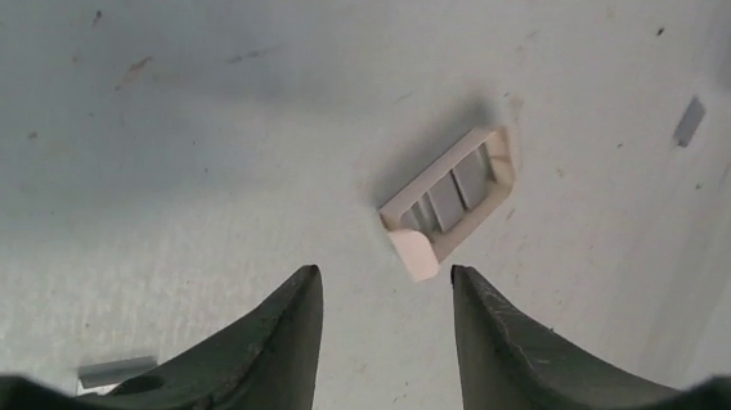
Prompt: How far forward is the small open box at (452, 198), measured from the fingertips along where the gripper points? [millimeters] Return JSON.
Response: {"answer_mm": 64}

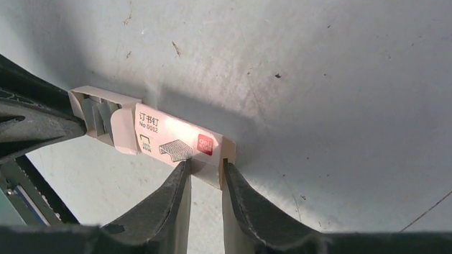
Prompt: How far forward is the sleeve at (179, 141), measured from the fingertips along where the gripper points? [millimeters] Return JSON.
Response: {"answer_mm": 10}

